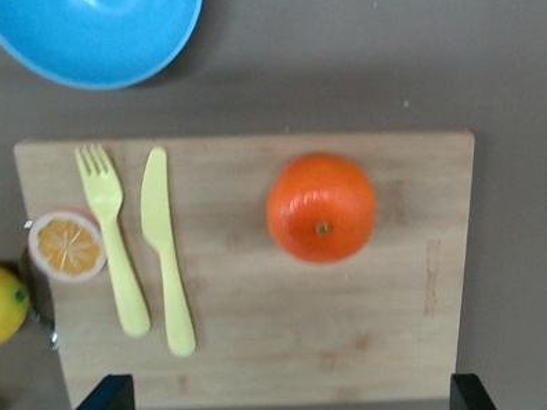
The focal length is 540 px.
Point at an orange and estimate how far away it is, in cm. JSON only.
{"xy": [321, 199], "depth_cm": 34.1}
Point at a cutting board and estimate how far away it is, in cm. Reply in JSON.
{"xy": [361, 329], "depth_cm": 43.9}
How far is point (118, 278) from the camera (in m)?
0.405
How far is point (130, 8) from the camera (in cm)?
34.9
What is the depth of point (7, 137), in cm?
38.6
